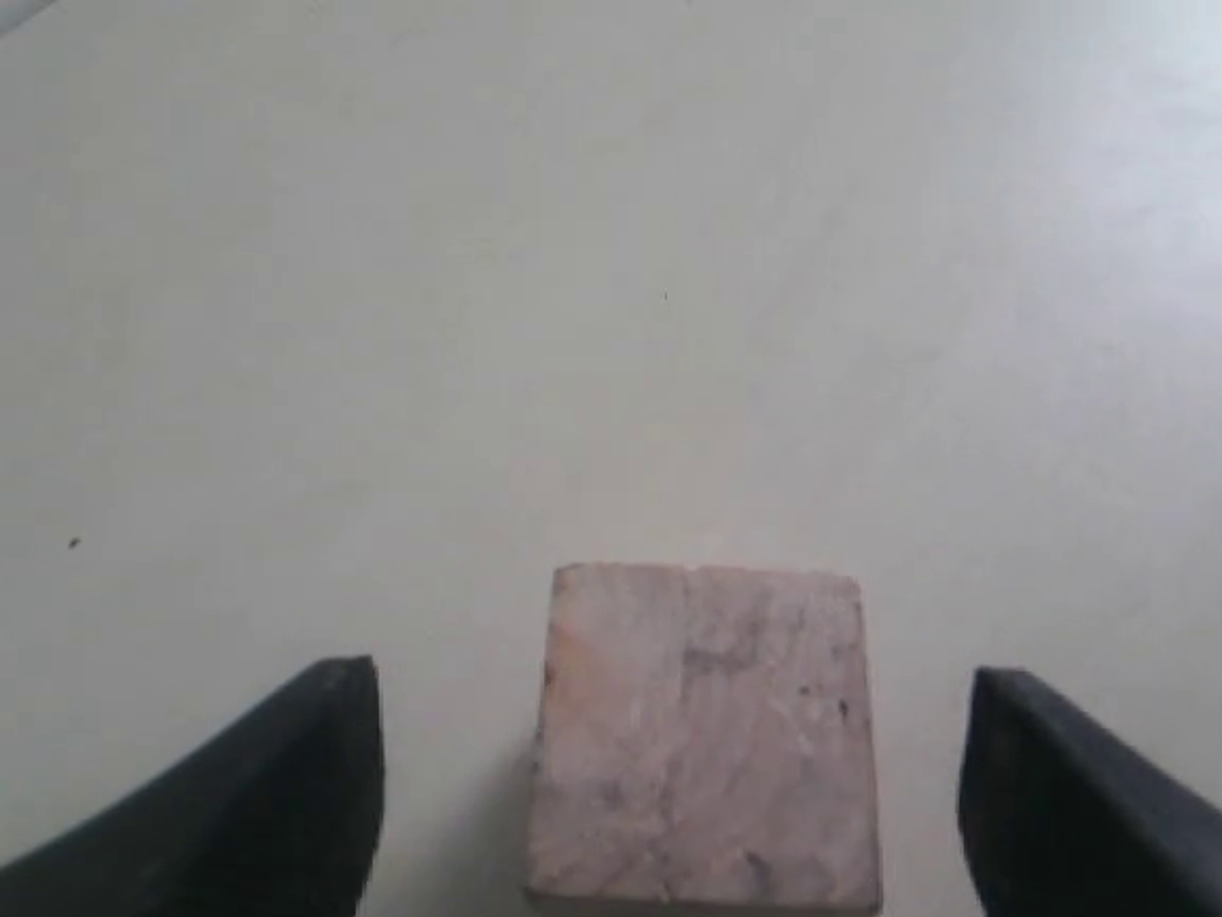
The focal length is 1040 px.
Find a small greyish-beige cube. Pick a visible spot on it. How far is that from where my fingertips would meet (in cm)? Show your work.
Where the fingertips would meet: pixel (688, 738), depth ≈ 12.0 cm
Small greyish-beige cube: pixel (704, 784), depth ≈ 11.7 cm
Ahead = object depth - fingertip depth = 11.7 - 12.0 = -0.3 cm
Right of the fingertips ≈ 0.2 cm
Down from the fingertips ≈ 0.5 cm
Total distance = sqrt(ahead^2 + right^2 + down^2) = sqrt((-0.3)^2 + 0.2^2 + 0.5^2) = 0.6 cm
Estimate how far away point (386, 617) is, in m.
0.17
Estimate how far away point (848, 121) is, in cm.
23.5
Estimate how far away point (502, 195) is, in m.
0.22
